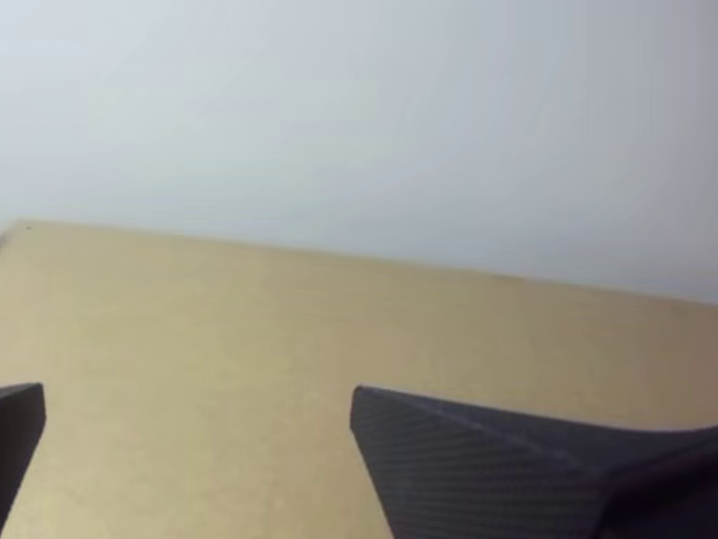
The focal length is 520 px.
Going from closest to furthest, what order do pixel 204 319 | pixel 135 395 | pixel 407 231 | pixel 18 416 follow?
1. pixel 18 416
2. pixel 135 395
3. pixel 204 319
4. pixel 407 231

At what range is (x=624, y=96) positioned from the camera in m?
0.698

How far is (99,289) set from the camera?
0.420m

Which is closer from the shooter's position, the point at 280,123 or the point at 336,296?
the point at 336,296

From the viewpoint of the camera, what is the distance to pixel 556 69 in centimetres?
66.6

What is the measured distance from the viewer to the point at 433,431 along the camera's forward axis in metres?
0.084

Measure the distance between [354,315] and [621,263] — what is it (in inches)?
22.18

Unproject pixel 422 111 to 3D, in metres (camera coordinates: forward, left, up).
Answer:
(0.662, -0.091, 0.201)

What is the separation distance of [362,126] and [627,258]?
1.659 ft

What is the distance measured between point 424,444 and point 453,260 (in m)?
0.680

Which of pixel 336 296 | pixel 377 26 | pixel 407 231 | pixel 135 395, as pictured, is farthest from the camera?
pixel 407 231

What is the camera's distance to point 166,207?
2.156ft

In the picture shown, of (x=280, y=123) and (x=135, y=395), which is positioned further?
(x=280, y=123)

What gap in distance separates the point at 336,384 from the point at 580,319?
35.5cm

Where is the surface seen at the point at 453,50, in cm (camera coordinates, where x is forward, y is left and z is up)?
(63.6, -13.7, 27.6)

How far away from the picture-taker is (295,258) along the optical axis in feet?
1.860

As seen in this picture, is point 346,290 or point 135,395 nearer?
point 135,395

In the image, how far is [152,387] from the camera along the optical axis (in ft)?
1.052

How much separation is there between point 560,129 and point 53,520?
2.422 feet

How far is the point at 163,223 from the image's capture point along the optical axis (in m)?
0.666

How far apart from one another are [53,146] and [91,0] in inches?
8.12

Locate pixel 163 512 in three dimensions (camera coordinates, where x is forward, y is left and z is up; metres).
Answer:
(0.234, 0.093, -0.126)

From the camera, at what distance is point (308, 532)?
0.248 meters
